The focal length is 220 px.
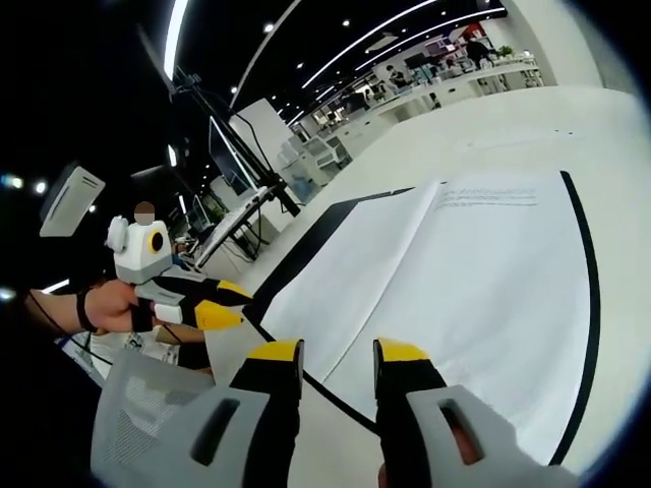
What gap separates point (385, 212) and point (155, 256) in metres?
0.327

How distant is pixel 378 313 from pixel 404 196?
21.1 centimetres

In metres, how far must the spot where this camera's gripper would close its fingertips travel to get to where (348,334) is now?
0.067

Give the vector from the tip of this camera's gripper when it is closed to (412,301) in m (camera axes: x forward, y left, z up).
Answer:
(0.047, -0.064, 0.017)

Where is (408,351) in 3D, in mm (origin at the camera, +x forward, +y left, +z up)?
(86, -34, -47)

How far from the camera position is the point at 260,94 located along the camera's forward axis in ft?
12.848

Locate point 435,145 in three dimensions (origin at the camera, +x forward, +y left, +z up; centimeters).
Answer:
(42.5, -24.1, 24.3)

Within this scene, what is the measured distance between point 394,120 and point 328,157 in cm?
117.3

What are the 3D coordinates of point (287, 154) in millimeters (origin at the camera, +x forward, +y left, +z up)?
(3762, 885, 1812)

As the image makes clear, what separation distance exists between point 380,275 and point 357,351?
8.7 cm

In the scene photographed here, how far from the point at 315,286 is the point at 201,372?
26.4 centimetres

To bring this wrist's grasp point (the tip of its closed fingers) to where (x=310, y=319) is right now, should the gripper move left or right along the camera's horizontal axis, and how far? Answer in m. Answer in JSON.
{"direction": "left", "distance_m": 0.031}

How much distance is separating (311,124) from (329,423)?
5.825m

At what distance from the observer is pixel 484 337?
4.27 inches

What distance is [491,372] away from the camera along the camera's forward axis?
0.087m

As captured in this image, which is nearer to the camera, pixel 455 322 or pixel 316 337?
pixel 455 322

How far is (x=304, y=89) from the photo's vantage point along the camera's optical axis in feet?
15.067

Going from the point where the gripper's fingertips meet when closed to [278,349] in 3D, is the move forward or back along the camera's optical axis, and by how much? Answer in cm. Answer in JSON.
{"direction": "back", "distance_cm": 3.5}

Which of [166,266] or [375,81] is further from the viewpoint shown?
[375,81]

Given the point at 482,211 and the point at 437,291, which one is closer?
the point at 437,291

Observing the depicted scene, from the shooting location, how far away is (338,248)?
1.096ft

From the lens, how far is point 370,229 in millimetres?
315

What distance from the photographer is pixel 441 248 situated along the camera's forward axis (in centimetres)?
19.4

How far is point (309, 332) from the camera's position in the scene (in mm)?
222

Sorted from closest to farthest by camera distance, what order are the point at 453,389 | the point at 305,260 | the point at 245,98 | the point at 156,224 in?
the point at 453,389
the point at 156,224
the point at 305,260
the point at 245,98

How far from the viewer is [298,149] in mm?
3463

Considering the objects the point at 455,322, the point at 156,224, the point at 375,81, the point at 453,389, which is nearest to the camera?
the point at 453,389
